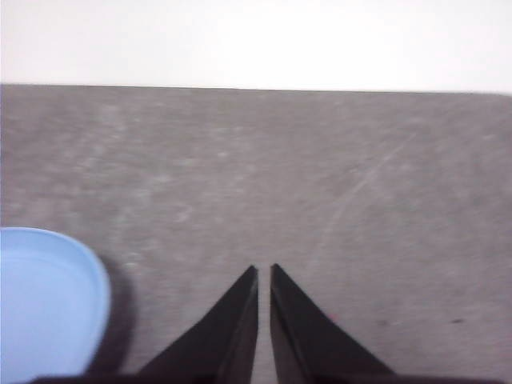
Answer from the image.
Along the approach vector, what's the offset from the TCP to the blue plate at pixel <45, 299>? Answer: around 10.9 cm
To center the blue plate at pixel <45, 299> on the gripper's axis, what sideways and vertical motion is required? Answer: left: 15.6 cm and down: 9.4 cm
